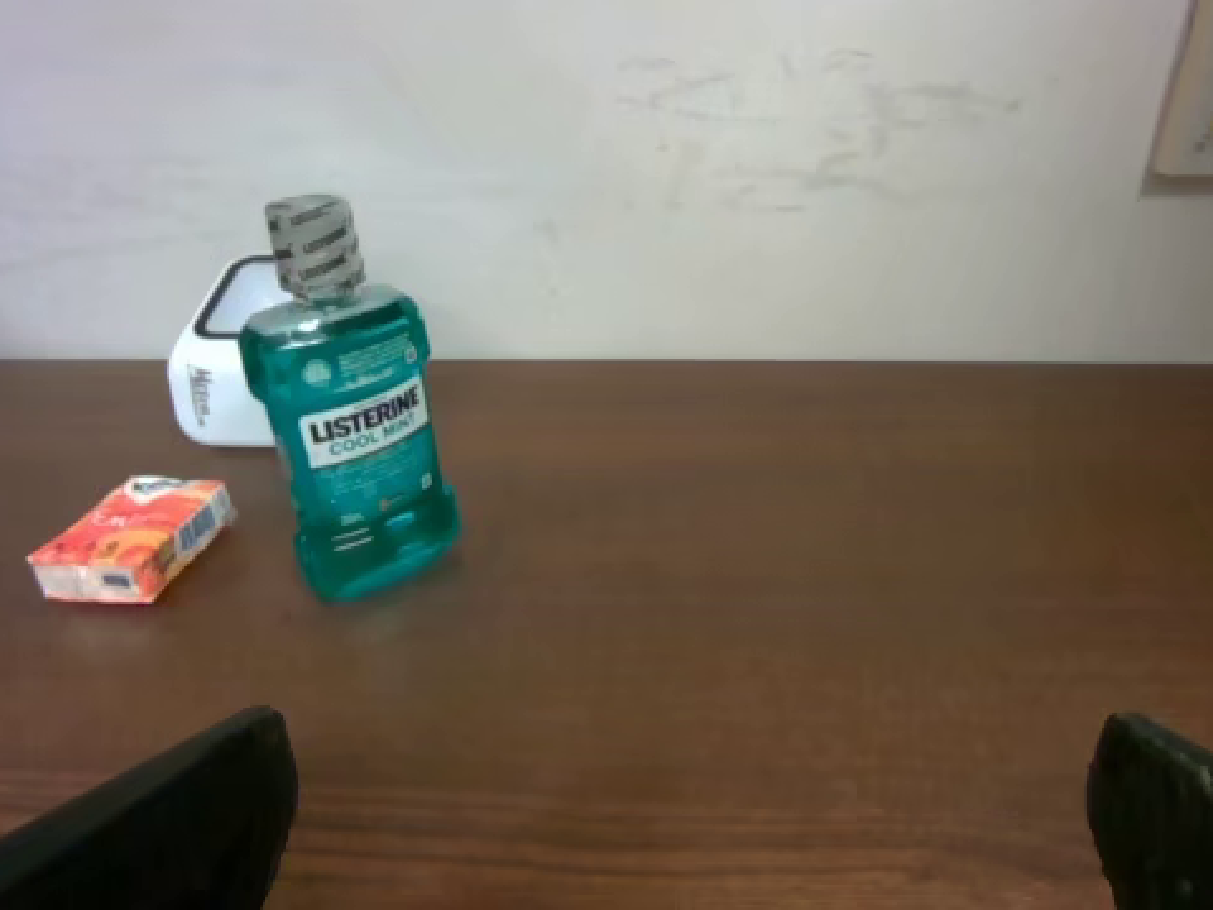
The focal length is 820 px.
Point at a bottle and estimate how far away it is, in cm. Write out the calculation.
Pixel: (332, 345)
Edges: (291, 197), (400, 579)
Apparent size = √((400 - 291)² + (579 - 197)²) = 397 px
Real size ≈ 17.4 cm
Distance from the camera = focal length × real size / apparent size = 820 × 17.4 / 397 = 35.9 cm
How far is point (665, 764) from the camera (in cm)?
30.5
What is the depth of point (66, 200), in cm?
59.1
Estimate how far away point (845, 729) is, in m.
0.321
